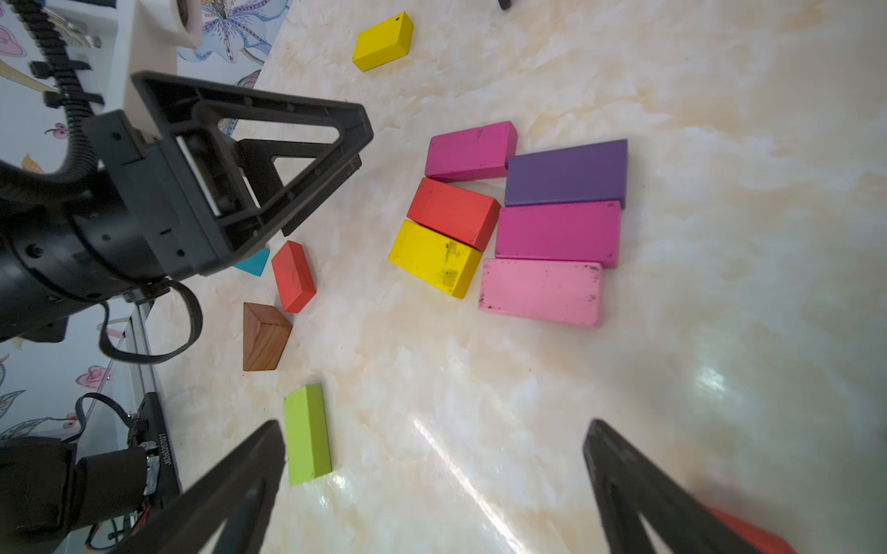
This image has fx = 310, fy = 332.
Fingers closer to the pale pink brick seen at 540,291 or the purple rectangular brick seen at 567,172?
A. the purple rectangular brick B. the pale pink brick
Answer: B. the pale pink brick
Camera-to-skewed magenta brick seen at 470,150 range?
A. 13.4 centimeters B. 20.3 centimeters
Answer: B. 20.3 centimeters
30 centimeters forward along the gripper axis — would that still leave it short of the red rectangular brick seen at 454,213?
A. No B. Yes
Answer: A. No
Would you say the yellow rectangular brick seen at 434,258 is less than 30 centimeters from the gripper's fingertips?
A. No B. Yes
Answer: B. Yes
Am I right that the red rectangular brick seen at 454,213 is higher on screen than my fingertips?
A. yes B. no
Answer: A. yes
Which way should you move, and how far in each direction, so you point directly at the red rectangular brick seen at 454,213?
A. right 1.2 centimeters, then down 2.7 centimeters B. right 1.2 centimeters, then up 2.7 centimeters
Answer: B. right 1.2 centimeters, then up 2.7 centimeters
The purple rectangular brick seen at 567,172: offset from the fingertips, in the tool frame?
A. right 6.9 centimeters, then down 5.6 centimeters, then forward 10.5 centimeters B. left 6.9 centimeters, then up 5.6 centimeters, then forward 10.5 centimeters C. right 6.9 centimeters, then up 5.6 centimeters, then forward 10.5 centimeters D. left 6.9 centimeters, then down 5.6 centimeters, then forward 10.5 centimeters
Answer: C. right 6.9 centimeters, then up 5.6 centimeters, then forward 10.5 centimeters
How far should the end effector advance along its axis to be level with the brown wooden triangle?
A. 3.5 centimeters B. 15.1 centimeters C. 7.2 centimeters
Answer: B. 15.1 centimeters
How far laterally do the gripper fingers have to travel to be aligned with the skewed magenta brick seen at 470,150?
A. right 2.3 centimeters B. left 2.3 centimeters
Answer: A. right 2.3 centimeters
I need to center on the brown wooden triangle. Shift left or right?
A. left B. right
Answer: A. left
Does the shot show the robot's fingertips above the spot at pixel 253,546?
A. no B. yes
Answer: B. yes
